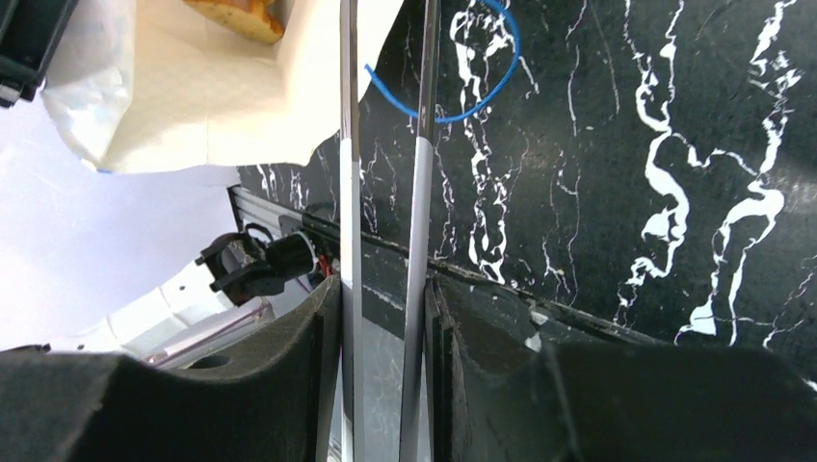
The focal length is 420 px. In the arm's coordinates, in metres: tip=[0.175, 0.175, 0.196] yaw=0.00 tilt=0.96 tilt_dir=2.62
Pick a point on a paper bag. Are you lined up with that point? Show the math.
Paper bag: at (236, 101)
Where the gripper would land, going straight down: (622, 179)
Gap right in the picture ~ -0.311 m
Gap up in the picture ~ 0.021 m
Picture right, in the arm's axes = (cos(yaw), sin(yaw)) = (cos(0.00), sin(0.00)) = (1.000, 0.000)
Picture up, in the arm's axes = (-sin(yaw), cos(yaw)) = (0.000, 1.000)
Move = gap right * picture right + gap up * picture up = -0.311 * (1.000, 0.000) + 0.021 * (0.000, 1.000) = (-0.311, 0.021) m
Goal = tip + move = (0.175, 0.175) + (-0.311, 0.021) = (-0.136, 0.196) m
Distance to move = sqrt((-0.311)**2 + 0.021**2) = 0.312 m
Lined up (within 0.02 m)? 0.312 >= 0.02, so no
